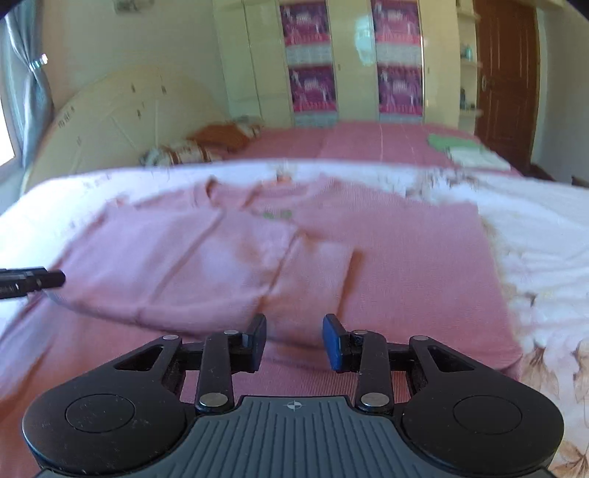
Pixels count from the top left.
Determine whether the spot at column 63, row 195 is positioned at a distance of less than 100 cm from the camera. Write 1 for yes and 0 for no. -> 1
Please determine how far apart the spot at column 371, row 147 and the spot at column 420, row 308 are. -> Roughly 118.1 cm in a straight line.
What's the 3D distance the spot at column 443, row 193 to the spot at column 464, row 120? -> Around 251.3 cm, point to point.
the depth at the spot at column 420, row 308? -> I'd say 17.2 cm.
